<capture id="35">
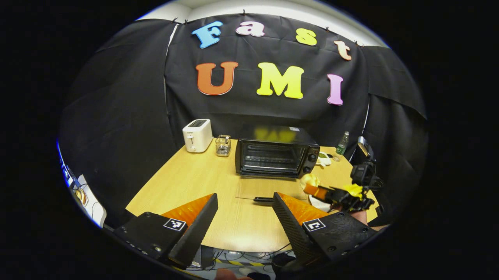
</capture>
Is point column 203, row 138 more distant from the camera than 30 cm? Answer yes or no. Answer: Yes
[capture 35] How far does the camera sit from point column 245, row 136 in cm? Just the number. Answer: 45.9
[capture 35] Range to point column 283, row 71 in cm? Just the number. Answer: 68.9
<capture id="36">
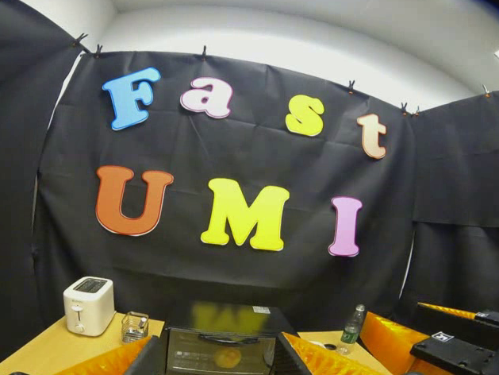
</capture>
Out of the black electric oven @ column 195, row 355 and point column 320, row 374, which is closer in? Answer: point column 320, row 374
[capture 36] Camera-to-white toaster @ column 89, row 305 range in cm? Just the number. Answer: 50.4
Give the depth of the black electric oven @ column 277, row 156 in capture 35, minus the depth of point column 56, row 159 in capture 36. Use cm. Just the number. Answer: -18.6
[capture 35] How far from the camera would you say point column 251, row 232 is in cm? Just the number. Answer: 26.8
